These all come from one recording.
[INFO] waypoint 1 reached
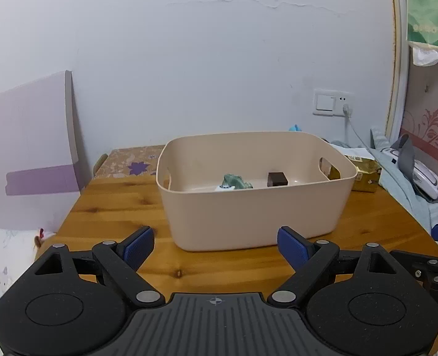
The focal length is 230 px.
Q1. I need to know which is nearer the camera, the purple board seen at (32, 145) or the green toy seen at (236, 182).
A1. The green toy.

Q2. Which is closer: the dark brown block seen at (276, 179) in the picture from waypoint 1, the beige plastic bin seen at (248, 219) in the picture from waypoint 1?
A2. The beige plastic bin.

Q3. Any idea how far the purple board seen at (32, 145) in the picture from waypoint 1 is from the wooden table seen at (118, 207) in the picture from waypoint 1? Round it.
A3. 46cm.

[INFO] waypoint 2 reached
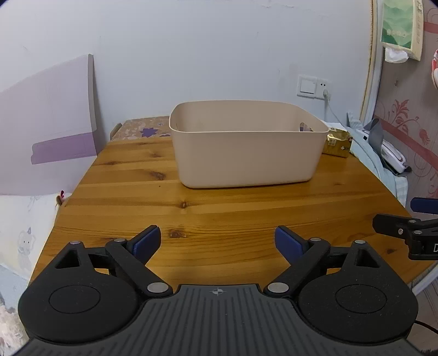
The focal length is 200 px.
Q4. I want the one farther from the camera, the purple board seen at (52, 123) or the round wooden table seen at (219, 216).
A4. The purple board.

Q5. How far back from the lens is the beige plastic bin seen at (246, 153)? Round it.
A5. 33cm.

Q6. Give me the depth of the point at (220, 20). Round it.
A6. 55cm.

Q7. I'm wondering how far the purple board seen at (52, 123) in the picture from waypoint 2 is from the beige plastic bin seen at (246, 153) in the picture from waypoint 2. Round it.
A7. 76cm.

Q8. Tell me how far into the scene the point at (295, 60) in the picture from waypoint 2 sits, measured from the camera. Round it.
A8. 66cm.

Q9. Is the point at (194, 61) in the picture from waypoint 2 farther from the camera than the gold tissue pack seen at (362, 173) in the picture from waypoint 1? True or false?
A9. True.

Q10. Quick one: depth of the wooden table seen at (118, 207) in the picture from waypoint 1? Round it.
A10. 44cm.

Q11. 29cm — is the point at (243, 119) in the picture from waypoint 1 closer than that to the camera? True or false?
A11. False.

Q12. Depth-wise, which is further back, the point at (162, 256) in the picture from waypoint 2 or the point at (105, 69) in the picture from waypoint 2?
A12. The point at (105, 69) in the picture from waypoint 2.

